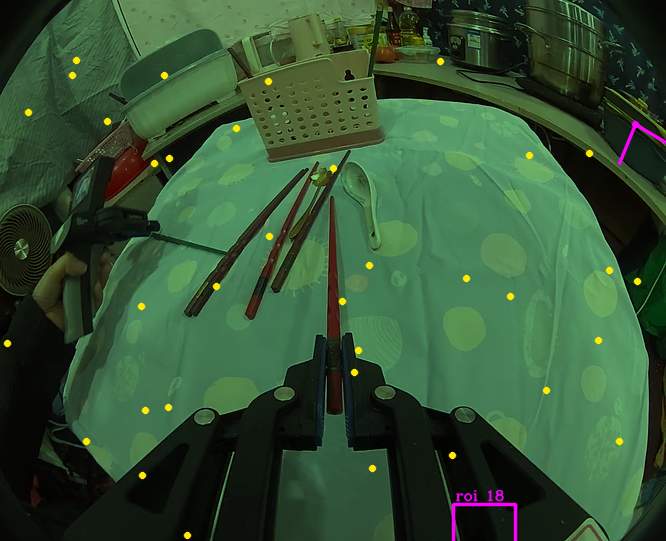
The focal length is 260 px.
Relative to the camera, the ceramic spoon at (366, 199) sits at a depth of two hundred sixty-four millimetres.
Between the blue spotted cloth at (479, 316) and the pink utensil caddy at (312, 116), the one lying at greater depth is the pink utensil caddy.
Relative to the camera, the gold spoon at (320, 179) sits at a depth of three hundred two millimetres.
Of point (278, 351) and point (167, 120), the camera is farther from point (167, 120).
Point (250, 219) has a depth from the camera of two hundred ninety-four millimetres.
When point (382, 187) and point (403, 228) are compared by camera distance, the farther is point (382, 187).
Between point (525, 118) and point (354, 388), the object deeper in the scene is point (525, 118).
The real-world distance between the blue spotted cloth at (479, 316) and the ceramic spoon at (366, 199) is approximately one hundred sixty-four millimetres.
